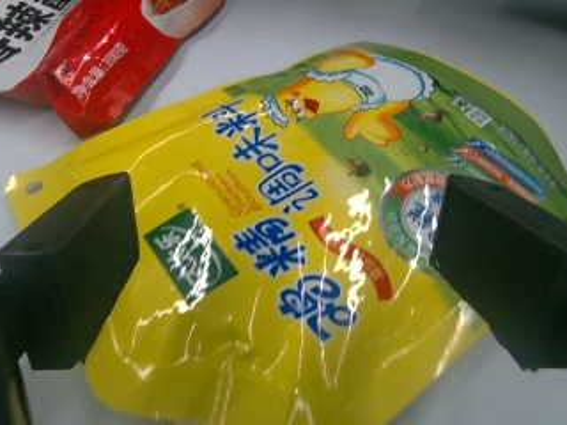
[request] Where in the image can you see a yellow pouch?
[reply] (303, 266)
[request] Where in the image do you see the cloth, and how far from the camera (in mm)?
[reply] Cloth not found
